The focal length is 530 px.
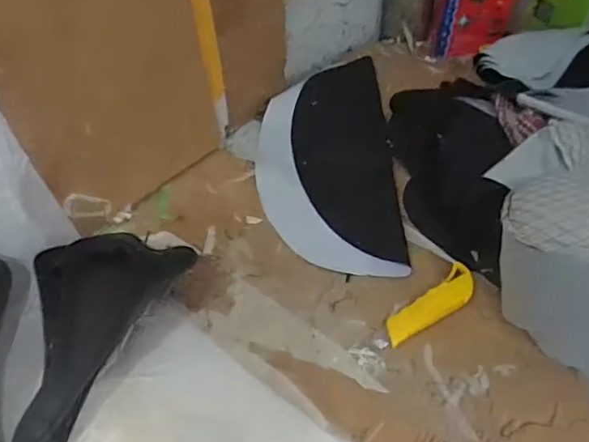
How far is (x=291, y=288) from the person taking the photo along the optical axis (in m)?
0.639

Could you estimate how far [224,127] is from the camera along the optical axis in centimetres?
80.8

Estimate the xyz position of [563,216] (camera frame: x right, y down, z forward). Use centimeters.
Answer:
(24.8, -0.4, 48.8)

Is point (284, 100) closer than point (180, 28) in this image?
No

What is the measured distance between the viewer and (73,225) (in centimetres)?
65.8

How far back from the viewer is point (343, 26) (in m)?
0.976

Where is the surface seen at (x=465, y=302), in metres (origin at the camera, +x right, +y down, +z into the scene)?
(0.195, 0.093, 0.605)

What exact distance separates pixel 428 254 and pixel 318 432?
248mm

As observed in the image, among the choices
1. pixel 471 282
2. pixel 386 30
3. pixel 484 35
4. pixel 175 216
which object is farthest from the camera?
pixel 386 30

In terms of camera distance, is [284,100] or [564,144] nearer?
[564,144]

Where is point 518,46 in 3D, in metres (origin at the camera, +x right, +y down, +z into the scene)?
(0.360, -0.280, 0.851)

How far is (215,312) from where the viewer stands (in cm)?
62.7

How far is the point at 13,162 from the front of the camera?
0.571m

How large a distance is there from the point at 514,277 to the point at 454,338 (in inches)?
3.75

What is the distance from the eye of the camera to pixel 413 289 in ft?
2.035

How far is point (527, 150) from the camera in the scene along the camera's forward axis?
643 millimetres

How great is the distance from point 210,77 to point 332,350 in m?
0.388

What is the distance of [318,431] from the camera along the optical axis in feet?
1.768

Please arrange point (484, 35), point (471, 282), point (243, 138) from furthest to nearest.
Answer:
point (484, 35), point (243, 138), point (471, 282)

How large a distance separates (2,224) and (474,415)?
0.551 metres

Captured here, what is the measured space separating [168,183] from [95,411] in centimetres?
32.2

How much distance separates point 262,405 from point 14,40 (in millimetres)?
443

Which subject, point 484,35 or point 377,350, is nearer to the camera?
point 377,350
